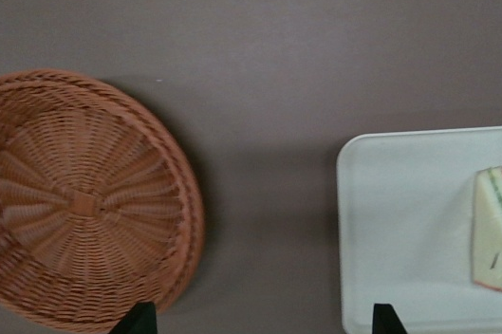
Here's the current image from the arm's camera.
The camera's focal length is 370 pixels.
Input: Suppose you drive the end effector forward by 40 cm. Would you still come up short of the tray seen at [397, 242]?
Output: No.
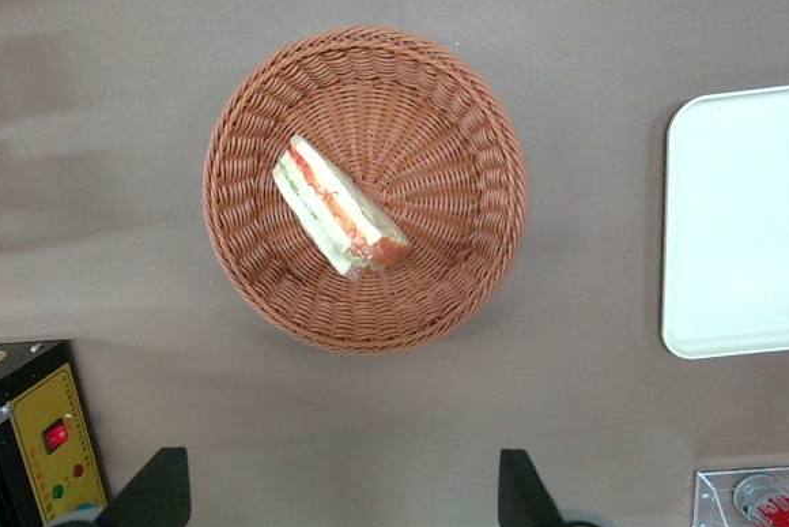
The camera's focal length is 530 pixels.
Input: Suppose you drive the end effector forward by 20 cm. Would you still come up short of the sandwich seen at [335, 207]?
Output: Yes.
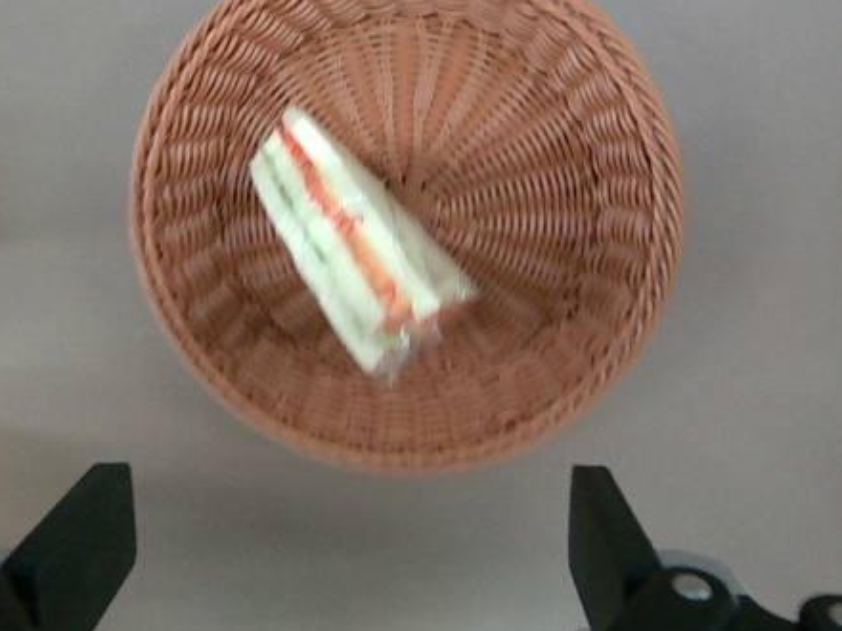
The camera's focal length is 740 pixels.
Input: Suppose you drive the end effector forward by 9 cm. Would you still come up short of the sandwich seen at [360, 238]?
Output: Yes.
